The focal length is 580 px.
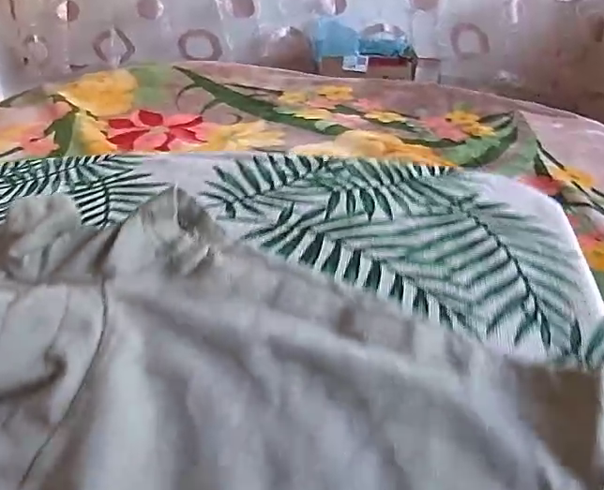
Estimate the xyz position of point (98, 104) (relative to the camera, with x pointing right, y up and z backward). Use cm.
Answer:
(-41.8, 31.7, -117.1)

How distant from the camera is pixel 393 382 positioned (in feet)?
0.58

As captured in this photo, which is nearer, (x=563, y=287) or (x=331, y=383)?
(x=331, y=383)

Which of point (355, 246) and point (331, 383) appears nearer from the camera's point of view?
point (331, 383)

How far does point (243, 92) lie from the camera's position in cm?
124.0

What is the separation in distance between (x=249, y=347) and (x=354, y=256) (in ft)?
0.24

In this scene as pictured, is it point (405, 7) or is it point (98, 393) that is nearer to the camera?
point (98, 393)

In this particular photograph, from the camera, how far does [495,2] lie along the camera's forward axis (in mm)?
1736

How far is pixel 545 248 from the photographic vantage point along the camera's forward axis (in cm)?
26.5

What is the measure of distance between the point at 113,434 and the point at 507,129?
1132 mm

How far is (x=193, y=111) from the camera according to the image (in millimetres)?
1173

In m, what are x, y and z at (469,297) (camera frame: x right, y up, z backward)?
(0.066, -0.019, -0.225)

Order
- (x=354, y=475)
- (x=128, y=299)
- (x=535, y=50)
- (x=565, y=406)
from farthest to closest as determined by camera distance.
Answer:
(x=535, y=50)
(x=128, y=299)
(x=565, y=406)
(x=354, y=475)

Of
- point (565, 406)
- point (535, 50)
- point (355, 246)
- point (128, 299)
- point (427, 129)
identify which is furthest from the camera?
point (535, 50)

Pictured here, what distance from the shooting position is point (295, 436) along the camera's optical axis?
0.523 ft

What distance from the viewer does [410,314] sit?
21.2cm

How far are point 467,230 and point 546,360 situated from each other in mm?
91

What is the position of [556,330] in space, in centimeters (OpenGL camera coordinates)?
(9.9, -2.8, -21.1)

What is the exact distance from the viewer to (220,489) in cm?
14.4

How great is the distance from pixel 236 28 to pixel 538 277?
72.71 inches

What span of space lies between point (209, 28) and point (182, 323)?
1.89 m

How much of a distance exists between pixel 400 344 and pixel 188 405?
0.07m

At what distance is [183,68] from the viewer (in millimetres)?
1339
